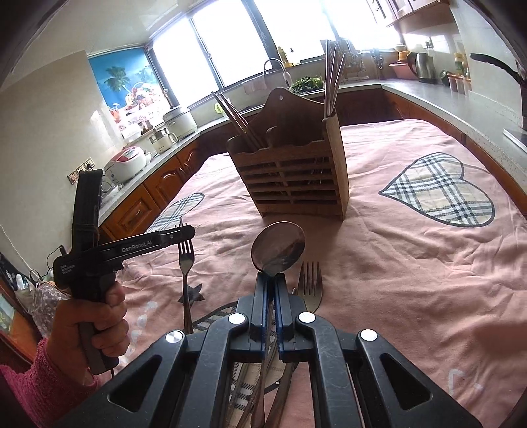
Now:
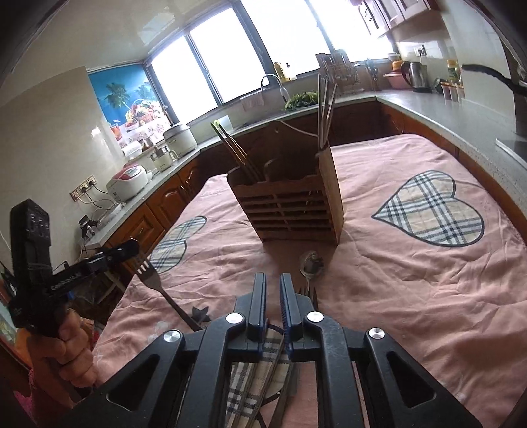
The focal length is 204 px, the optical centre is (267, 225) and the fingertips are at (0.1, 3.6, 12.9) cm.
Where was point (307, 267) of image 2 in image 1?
[310, 241]
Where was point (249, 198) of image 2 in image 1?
[250, 167]
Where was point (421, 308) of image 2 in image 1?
[436, 288]
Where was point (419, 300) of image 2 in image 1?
[434, 279]
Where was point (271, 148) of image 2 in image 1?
[275, 115]
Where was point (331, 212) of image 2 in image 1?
[337, 182]
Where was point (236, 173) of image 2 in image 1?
[237, 142]
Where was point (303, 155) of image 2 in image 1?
[308, 122]
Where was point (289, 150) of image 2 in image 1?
[293, 117]
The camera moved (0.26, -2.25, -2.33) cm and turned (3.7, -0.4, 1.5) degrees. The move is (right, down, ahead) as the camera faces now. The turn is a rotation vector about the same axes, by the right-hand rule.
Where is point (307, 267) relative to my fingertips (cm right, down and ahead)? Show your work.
Match in image 1: (310, 241)
Lens distortion: small
Without the rotation = (310, 241) rotated by (-3.7, 0.4, -1.5) degrees = (312, 253)
Disparity in y = 253 − 267 = -14 px
Pixels from centre = 253 − 225 = 28 px
Depth = (focal length × move down − pixels from centre × move ahead) / disparity = (204 × (-2.25) − 28 × (-2.33)) / (-14) = (-459 − (-65.24)) / (-14) = -393.76 / (-14) = 28.1 cm
Right of the camera = (x − centre x) × depth / focal length = (307 − 267) × 28.1 / 204 = 5.5 cm
Down from the camera = (y − centre y) × depth / focal length = (267 − 225) × 28.1 / 204 = 5.8 cm
Offset = (right, down, depth) − fingertips = (5.5, 5.8, 28.1) − (0.1, 3.6, 12.9) = (5.4, 2.2, 15.2) cm
Between the fingers? no
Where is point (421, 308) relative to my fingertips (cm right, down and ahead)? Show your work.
Match in image 1: (436, 288)
Lens distortion: too large to triangulate
Depth by eye ≈ 15.6 cm
Right of the camera ≈ 16.3 cm
Down from the camera ≈ 8.7 cm
Offset = (right, down, depth) − fingertips = (16.3, 8.7, 15.6) − (0.1, 3.6, 12.9) = (16.2, 5.1, 2.7) cm
Between the fingers? no
